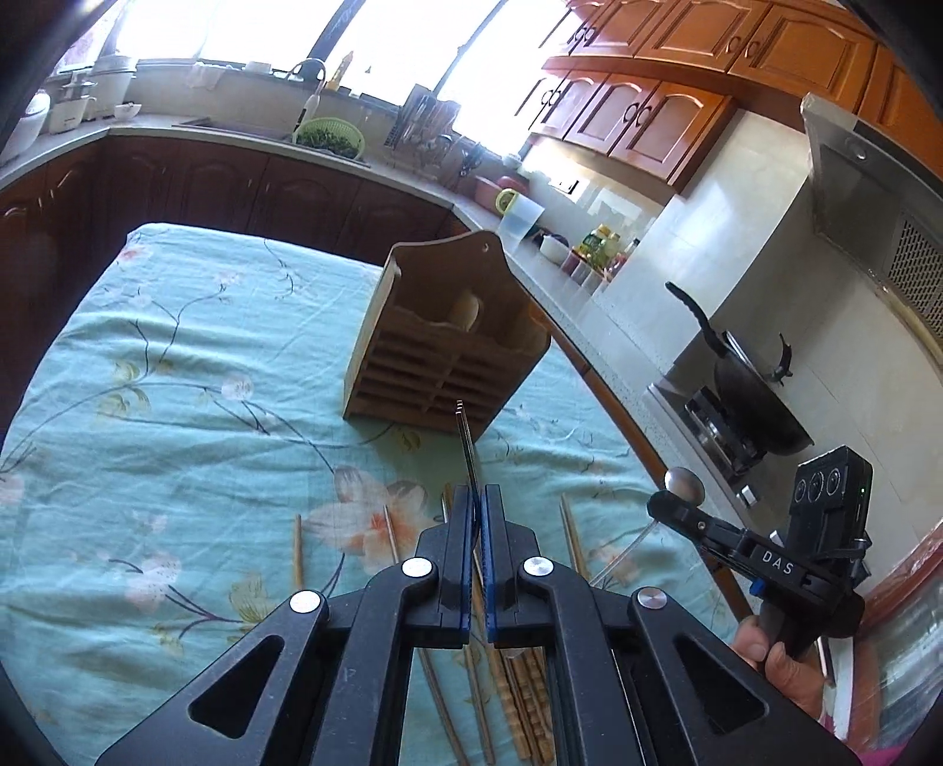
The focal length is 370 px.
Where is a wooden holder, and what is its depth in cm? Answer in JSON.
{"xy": [442, 354], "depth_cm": 30.0}
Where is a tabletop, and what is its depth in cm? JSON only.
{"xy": [177, 366], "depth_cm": 25.0}
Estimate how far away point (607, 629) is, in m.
0.061
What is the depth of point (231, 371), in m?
0.285
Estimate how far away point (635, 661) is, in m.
0.055
